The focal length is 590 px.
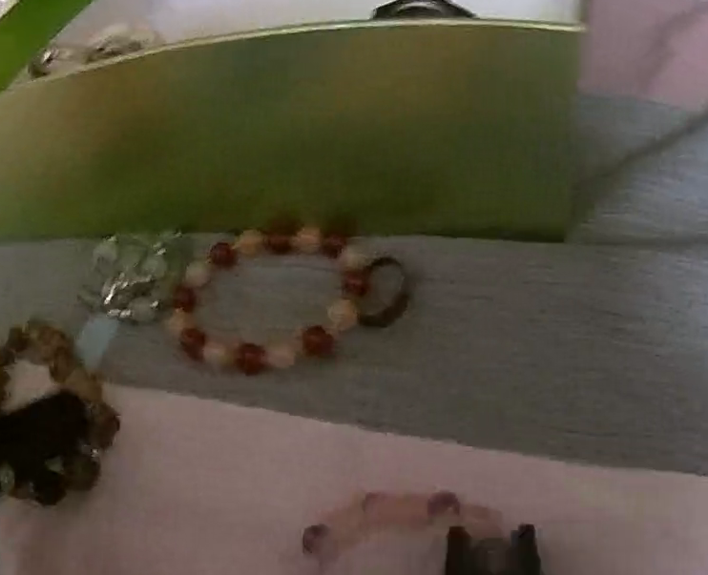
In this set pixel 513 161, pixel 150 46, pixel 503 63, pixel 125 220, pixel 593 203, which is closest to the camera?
pixel 503 63

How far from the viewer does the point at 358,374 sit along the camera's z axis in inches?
5.94

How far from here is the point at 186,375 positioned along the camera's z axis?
165 mm

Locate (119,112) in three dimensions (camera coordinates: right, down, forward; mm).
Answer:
(-70, -53, 159)

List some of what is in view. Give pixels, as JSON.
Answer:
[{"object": "dark ring", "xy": [384, 290]}, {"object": "pale pink bead bracelet", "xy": [344, 539]}, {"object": "red-and-white bracelet", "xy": [270, 300]}]

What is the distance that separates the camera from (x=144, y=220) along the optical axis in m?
0.201

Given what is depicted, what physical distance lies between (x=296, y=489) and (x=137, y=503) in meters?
0.047

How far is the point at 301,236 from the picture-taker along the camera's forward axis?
181mm

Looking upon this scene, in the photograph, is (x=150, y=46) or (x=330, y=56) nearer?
(x=330, y=56)

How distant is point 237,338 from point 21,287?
11.4 centimetres

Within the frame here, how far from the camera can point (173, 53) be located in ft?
0.452

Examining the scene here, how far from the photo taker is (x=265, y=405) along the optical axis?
0.499 ft

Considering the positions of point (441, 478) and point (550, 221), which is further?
point (550, 221)

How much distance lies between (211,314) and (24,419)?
0.065m

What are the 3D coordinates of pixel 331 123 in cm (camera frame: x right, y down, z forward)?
(-0.7, -4.2, 14.6)

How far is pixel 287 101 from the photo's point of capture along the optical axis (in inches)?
5.67

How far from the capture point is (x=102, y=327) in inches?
7.34

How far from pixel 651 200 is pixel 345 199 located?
3.63 inches
